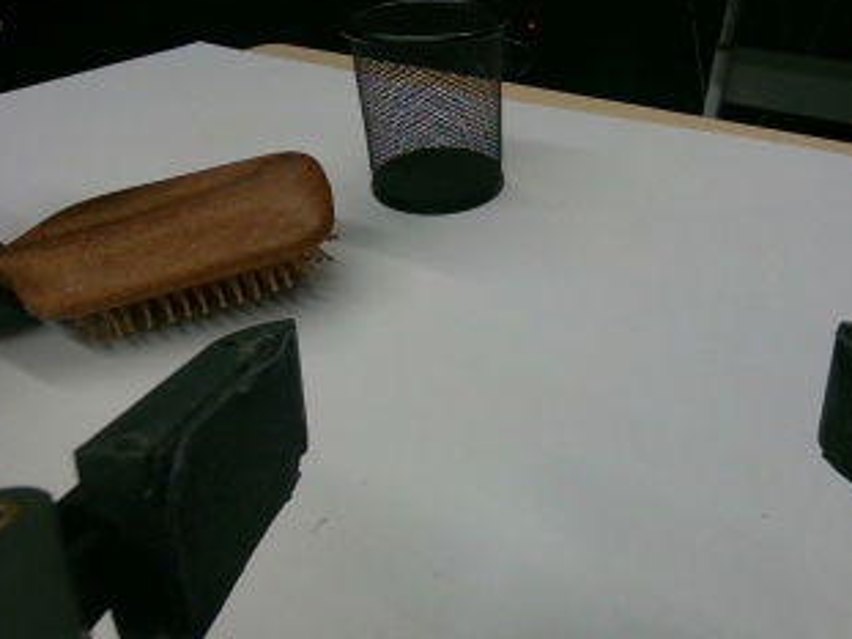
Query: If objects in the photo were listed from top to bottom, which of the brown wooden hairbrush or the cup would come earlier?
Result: The cup
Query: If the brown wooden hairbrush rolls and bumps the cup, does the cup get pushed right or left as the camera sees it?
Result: Right
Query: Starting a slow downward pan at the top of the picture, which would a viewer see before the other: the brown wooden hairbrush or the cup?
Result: The cup
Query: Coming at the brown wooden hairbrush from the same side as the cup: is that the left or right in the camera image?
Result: Right
